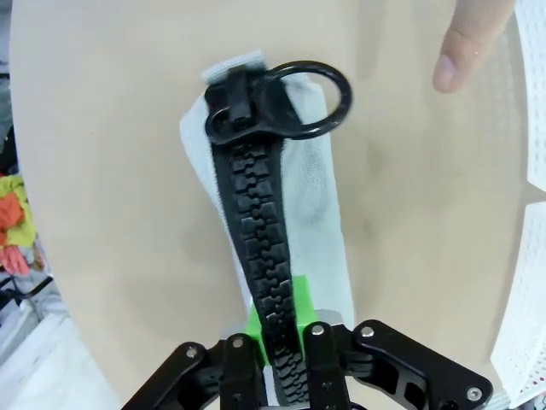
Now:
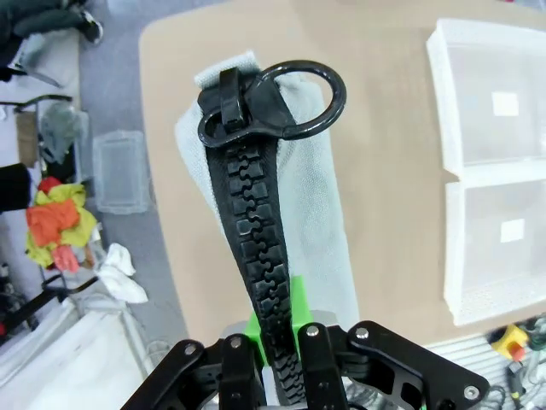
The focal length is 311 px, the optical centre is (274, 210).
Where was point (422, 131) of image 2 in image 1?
[503, 114]
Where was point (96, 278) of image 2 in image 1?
[50, 279]
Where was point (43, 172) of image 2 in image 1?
out of view
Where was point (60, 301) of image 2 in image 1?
[17, 303]
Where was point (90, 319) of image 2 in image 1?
[49, 323]
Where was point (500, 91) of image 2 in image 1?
out of view
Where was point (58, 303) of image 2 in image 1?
[16, 306]
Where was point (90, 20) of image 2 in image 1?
out of view
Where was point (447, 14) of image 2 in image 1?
out of view
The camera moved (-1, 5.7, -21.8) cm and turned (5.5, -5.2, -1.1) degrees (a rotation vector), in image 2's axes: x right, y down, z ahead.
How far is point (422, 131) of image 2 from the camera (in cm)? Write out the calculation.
Match in image 1: (503, 114)
Lens distortion: too large to triangulate
Estimated depth ≈ 39.9 cm
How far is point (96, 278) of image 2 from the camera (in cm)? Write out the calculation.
Match in image 1: (50, 279)
Lens distortion: too large to triangulate
Estimated depth ≈ 147.2 cm
